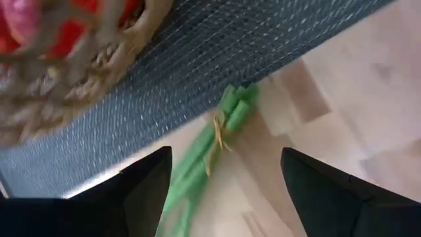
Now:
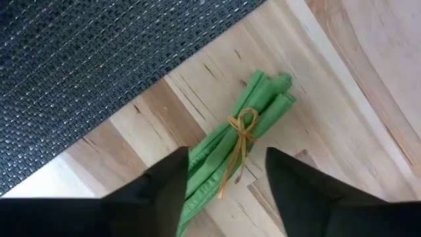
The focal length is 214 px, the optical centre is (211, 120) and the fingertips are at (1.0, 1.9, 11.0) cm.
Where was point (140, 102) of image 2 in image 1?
[276, 75]
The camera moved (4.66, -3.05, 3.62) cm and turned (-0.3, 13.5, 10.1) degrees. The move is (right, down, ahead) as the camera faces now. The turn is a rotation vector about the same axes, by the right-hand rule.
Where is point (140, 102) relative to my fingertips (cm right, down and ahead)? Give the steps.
Same point in image 1: (276, 75)
Lens distortion: small
With the camera's turn undone = (276, 75) rotated by (0.3, -13.5, -10.1) degrees = (215, 70)
Disparity in x = 215 - 140 = 75 px
Pixels from centre = 215 - 211 = 4 px
Depth = (focal length * move right - pixels from centre * move ahead) / disparity = (214 * 4.66 - 4 * 3.62) / 75 = (997.24 - 14.48) / 75 = 982.76 / 75 = 13.1 cm
Right of the camera = (x - centre x) * depth / focal length = (140 - 211) * 13.1 / 214 = -4.3 cm
Down from the camera = (y - centre y) * depth / focal length = (102 - 120) * 13.1 / 214 = -1.1 cm
Offset = (right, down, depth) - fingertips = (-4.3, -1.1, 13.1) - (1.0, 1.9, 11.0) = (-5.3, -3.0, 2.1) cm
Between the fingers? no
